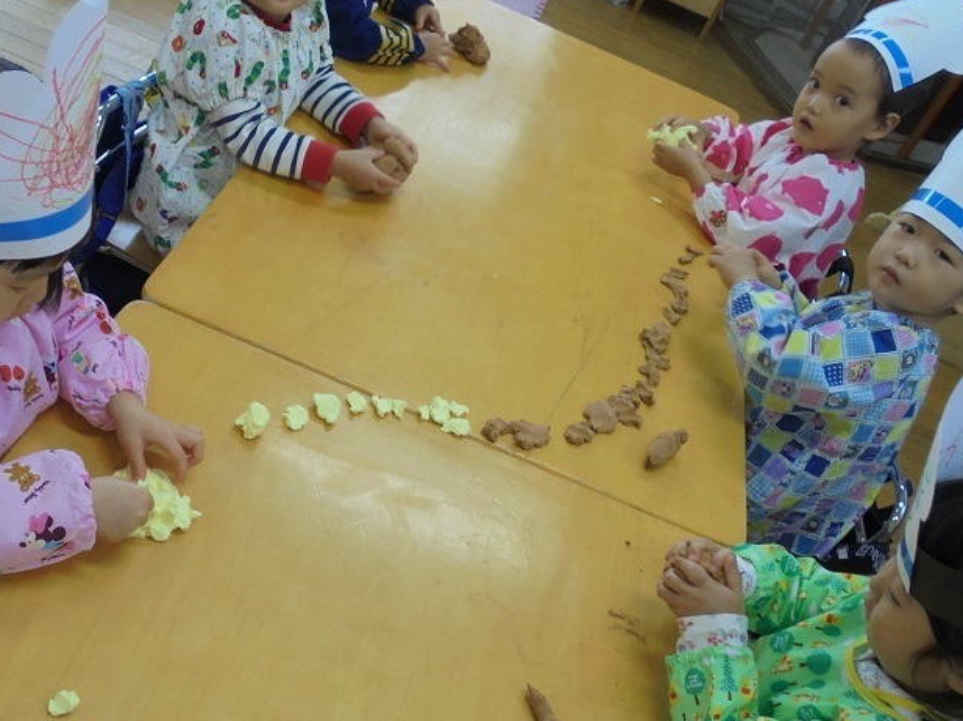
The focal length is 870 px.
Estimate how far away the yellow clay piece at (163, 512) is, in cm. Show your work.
Opposite edges: (114, 474), (201, 514)
Actual span ~ 10.4 cm
Span in pixels = sqrt((201 - 114)**2 + (514 - 474)**2) = 96 px
Distance = focal length * actual span / span in pixels = 870 * 10.4 / 96 = 94.2 cm
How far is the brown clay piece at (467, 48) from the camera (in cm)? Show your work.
Opposite edges: (459, 27), (485, 65)
Actual span ~ 10.2 cm
Span in pixels = sqrt((485 - 459)**2 + (65 - 27)**2) = 46 px
Distance = focal length * actual span / span in pixels = 870 * 10.2 / 46 = 192.9 cm
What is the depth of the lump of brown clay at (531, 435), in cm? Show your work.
Opposite edges: (513, 435), (549, 435)
Actual span ~ 5.1 cm
Span in pixels = 549 - 513 = 36 px
Distance = focal length * actual span / span in pixels = 870 * 5.1 / 36 = 123.2 cm
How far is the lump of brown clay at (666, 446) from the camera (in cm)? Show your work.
Opposite edges: (681, 428), (649, 469)
Actual span ~ 7.5 cm
Span in pixels = sqrt((681 - 649)**2 + (469 - 428)**2) = 52 px
Distance = focal length * actual span / span in pixels = 870 * 7.5 / 52 = 125.5 cm
